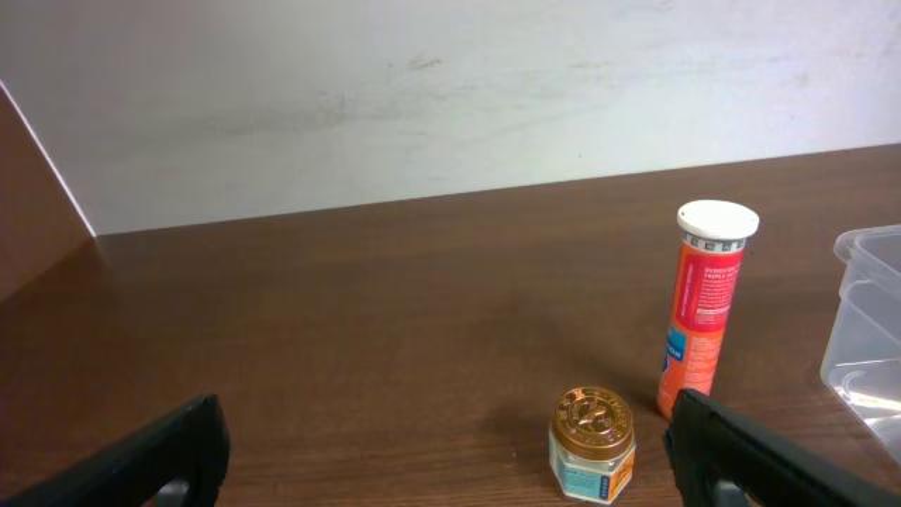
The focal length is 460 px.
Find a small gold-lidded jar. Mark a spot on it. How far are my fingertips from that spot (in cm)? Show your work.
Where the fingertips would meet: at (448, 416), depth ≈ 9.5 cm
Small gold-lidded jar: at (593, 435), depth ≈ 21.8 cm
Ahead = object depth − fingertip depth = 21.8 − 9.5 = 12.3 cm
Right of the fingertips ≈ 6.8 cm
Down from the fingertips ≈ 5.3 cm
Total distance = √(ahead² + right² + down²) = √(12.3² + 6.8² + 5.3²) = 15.0 cm
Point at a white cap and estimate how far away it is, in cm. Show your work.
Position in the image: (724, 220)
Opposite edges: (677, 220), (758, 220)
Size in the image = 758 − 677 = 81 px
Actual size ≈ 3.7 cm
Distance from the camera = focal length × actual size / size in the image = 460 × 3.7 / 81 = 21.0 cm
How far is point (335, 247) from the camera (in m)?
0.542
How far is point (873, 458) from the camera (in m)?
0.244
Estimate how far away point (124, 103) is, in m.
0.590
